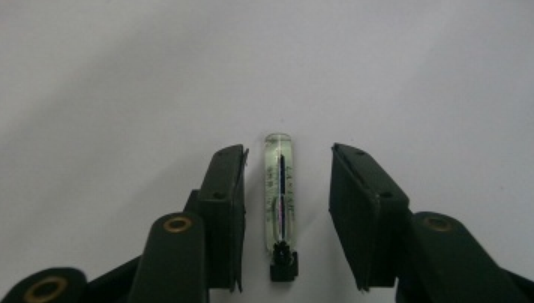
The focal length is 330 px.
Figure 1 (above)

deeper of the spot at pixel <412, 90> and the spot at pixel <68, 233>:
spot at pixel <412, 90>
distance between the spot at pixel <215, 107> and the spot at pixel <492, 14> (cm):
14.2
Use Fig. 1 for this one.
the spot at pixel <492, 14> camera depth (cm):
16.0
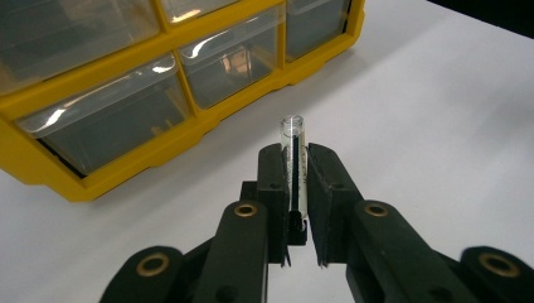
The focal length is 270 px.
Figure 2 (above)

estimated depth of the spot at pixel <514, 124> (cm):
30.0
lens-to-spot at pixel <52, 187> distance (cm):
21.5
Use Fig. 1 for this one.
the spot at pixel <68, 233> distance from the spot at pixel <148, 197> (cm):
2.9
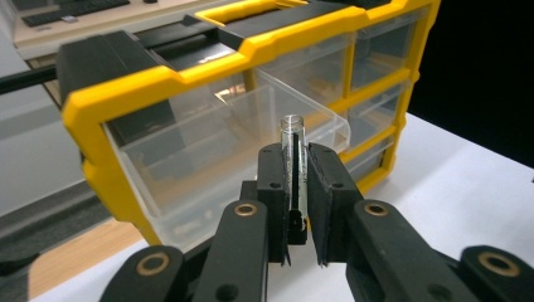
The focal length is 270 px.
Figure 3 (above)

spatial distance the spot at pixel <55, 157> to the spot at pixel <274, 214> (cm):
151.2
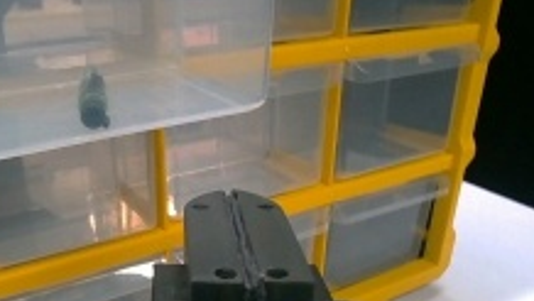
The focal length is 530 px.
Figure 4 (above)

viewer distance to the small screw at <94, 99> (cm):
15.8
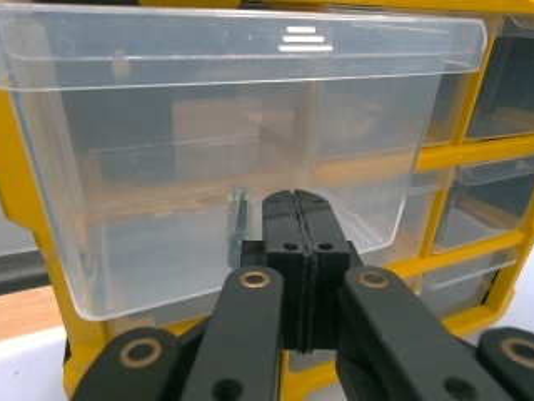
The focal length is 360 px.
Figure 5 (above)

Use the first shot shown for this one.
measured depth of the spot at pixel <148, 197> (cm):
11.7
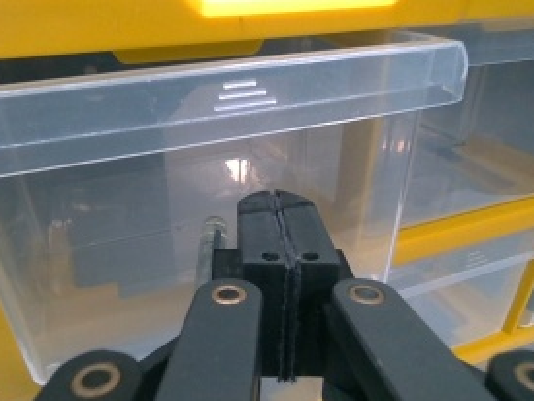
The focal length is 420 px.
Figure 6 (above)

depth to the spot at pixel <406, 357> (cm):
6.1
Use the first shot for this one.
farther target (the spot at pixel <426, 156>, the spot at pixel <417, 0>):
spot at pixel <417, 0>
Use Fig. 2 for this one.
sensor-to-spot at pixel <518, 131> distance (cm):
29.3
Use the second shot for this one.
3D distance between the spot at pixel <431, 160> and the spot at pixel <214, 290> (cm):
28.8
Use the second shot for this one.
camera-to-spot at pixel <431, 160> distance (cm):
27.6
